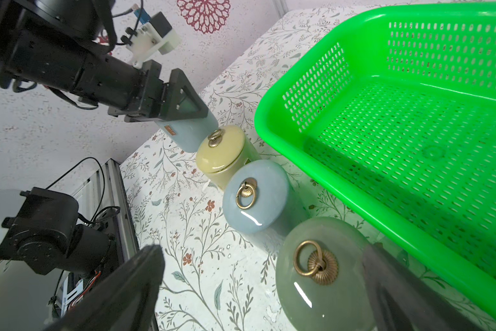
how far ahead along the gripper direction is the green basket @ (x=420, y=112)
roughly 22.4 cm

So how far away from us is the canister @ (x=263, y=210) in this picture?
roughly 21.4 cm

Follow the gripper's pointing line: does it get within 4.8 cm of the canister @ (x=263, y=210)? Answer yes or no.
no

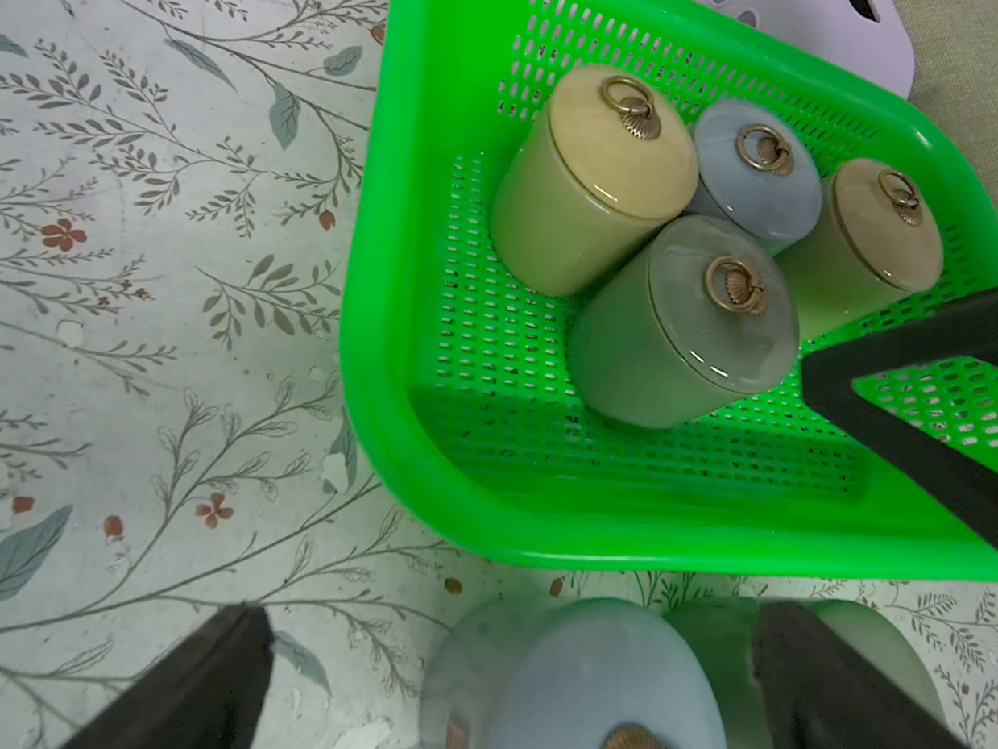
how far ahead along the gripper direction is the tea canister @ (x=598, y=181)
roughly 16.8 cm

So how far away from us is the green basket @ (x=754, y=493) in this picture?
roughly 30.5 cm

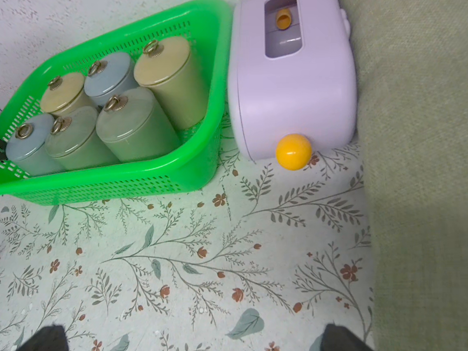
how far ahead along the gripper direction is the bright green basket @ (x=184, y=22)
roughly 38.6 cm

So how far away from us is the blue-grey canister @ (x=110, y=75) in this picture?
roughly 38.2 cm

